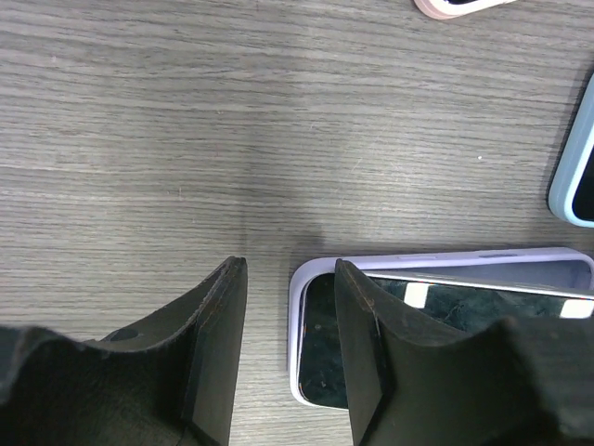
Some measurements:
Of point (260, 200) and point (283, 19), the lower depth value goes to point (283, 19).
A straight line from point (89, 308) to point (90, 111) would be 8.2cm long.
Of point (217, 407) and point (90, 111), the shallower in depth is point (217, 407).
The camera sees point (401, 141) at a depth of 15.2cm.
